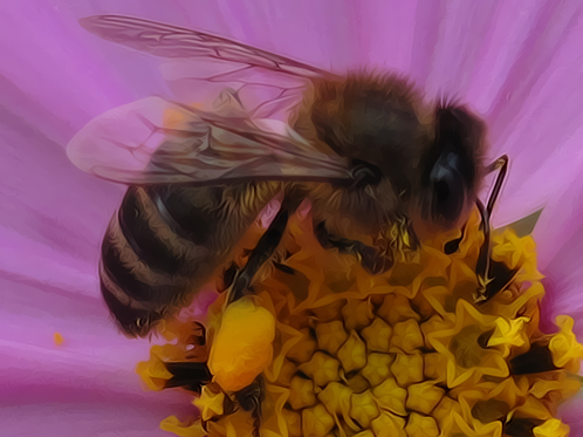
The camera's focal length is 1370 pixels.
[request] how long the bee at pixel 268,159 is? (Unit: cm)
[reply] Roughly 1.2 cm.
[request] distance camera the bee at pixel 268,159
(Unit: cm)
[reply] 3.8 cm, roughly.
